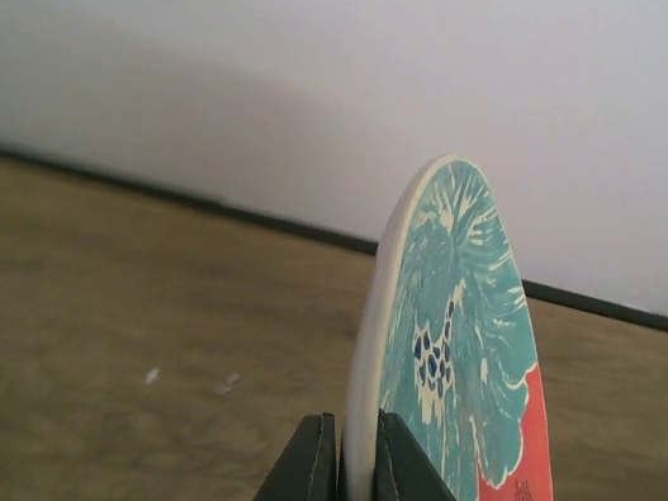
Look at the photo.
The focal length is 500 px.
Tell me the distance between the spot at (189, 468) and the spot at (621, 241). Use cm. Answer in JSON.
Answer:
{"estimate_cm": 50.1}
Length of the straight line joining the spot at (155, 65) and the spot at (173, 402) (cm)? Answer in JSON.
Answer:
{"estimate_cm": 25.9}
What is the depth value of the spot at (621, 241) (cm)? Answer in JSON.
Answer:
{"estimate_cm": 55.0}
